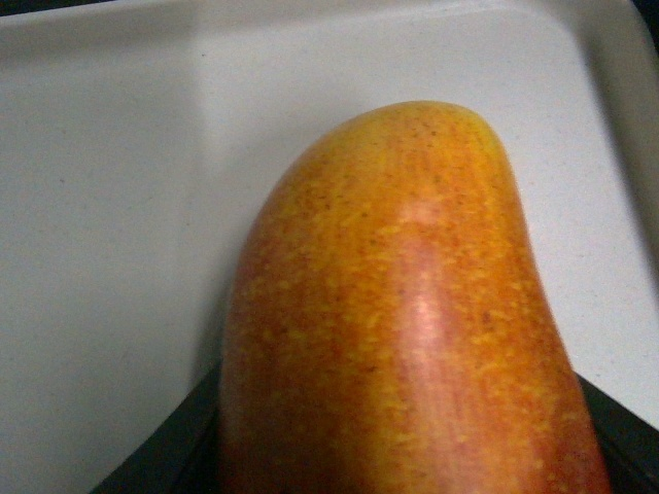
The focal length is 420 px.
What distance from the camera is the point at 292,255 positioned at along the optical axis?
0.061 metres

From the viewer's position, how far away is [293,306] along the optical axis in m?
0.058

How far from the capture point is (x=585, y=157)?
0.374ft

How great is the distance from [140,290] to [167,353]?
0.018m

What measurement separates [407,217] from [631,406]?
0.082m

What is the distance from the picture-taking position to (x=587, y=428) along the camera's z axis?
64mm

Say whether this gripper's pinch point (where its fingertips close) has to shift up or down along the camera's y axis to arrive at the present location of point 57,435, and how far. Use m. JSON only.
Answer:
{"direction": "down", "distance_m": 0.022}

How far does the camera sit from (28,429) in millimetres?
101

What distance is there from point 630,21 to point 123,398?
16.0cm

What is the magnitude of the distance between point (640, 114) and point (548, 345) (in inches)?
3.12

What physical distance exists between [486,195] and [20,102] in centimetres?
12.7

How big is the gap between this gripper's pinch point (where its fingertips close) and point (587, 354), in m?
0.055

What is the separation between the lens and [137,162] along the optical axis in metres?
0.113

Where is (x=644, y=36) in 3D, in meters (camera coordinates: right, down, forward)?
(0.077, -0.056, 0.104)

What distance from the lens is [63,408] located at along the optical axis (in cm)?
10.2

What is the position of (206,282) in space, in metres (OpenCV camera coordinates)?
(-0.035, 0.007, 0.107)

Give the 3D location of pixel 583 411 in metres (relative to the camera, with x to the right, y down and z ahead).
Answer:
(0.038, 0.024, 0.065)

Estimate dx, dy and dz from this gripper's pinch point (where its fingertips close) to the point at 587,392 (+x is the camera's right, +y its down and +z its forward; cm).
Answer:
(3.6, 0.2, -2.6)

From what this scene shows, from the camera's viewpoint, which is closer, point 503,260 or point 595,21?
point 503,260

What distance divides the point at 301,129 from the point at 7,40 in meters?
0.083

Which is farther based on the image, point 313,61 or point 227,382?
point 313,61

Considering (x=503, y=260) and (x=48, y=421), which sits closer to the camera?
(x=503, y=260)

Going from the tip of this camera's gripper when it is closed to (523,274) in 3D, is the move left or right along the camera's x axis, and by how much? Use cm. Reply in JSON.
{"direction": "right", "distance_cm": 2.0}

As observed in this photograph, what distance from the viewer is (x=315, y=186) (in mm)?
64

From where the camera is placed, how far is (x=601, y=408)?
71 mm
